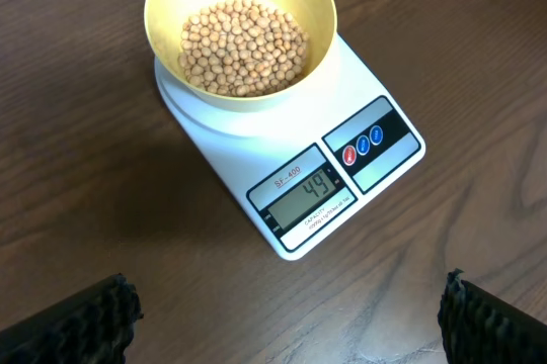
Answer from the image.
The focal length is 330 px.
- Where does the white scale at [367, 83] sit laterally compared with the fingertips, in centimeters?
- 6.1 centimeters right
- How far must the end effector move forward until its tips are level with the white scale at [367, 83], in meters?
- About 0.208 meters
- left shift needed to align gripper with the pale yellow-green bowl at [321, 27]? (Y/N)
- N
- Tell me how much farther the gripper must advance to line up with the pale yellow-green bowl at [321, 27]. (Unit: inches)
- About 6.9 inches
